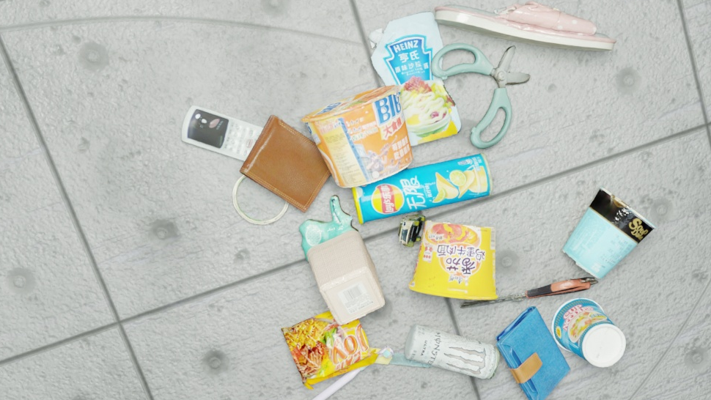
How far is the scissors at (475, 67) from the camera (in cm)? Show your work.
Edges: (446, 45), (500, 141)
True size across the view ≈ 16.9 cm
Size in the image = √((500 - 446)² + (141 - 45)²) = 110 px
Focal length ≈ 670 px
Distance = focal length × true size / size in the image = 670 × 16.9 / 110 = 102.9 cm
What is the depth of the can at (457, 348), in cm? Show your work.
Edges: (406, 339), (498, 365)
True size across the view ≈ 15.4 cm
Size in the image = √((498 - 406)² + (365 - 339)²) = 96 px
Distance = focal length × true size / size in the image = 670 × 15.4 / 96 = 107.5 cm
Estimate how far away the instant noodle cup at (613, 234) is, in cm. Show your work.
Edges: (628, 205), (582, 269)
True size across the view ≈ 12.5 cm
Size in the image = √((628 - 582)² + (269 - 205)²) = 79 px
Distance = focal length × true size / size in the image = 670 × 12.5 / 79 = 106.0 cm
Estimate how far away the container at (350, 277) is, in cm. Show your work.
Edges: (328, 240), (362, 317)
True size across the view ≈ 12.7 cm
Size in the image = √((362 - 328)² + (317 - 240)²) = 84 px
Distance = focal length × true size / size in the image = 670 × 12.7 / 84 = 101.3 cm
